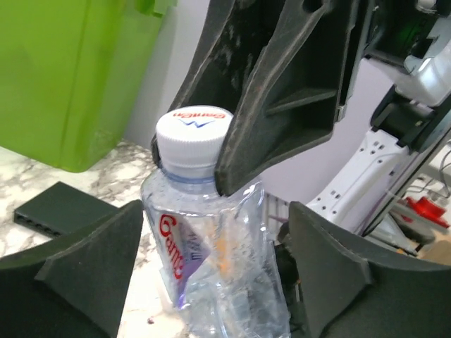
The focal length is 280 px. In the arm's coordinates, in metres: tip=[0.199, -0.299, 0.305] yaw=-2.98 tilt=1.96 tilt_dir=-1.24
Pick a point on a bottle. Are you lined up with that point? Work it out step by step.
Bottle: pixel (204, 243)
Spot straight below the gripper: (215, 207)
Gap right in the picture ≈ -0.004 m
Gap up in the picture ≈ -0.034 m
Picture right, in the arm's axes = (cos(yaw), sin(yaw)) = (cos(-2.98), sin(-2.98)) = (-0.987, -0.161)
Picture up, in the arm's axes = (-sin(yaw), cos(yaw)) = (0.161, -0.987)
Move = gap right * picture right + gap up * picture up = -0.004 * (-0.987, -0.161) + (-0.034) * (0.161, -0.987) = (-0.002, 0.034) m
Target = tip + move = (0.199, -0.299) + (-0.002, 0.034) = (0.197, -0.265) m
Distance to move = sqrt((-0.002)^2 + 0.034^2) = 0.034 m
Lined up (within 0.02 m)? 0.034 >= 0.02, so no
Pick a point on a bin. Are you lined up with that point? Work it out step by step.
Bin: pixel (74, 56)
Spot straight below the gripper: (215, 207)
Gap right in the picture ≈ -0.247 m
Gap up in the picture ≈ 0.358 m
Picture right, in the arm's axes = (cos(yaw), sin(yaw)) = (cos(-2.98), sin(-2.98)) = (-0.987, -0.161)
Picture up, in the arm's axes = (-sin(yaw), cos(yaw)) = (0.161, -0.987)
Move = gap right * picture right + gap up * picture up = -0.247 * (-0.987, -0.161) + 0.358 * (0.161, -0.987) = (0.301, -0.314) m
Target = tip + move = (0.199, -0.299) + (0.301, -0.314) = (0.500, -0.613) m
Distance to move = sqrt(0.301^2 + (-0.314)^2) = 0.435 m
Lined up (within 0.02 m)? 0.435 >= 0.02, so no
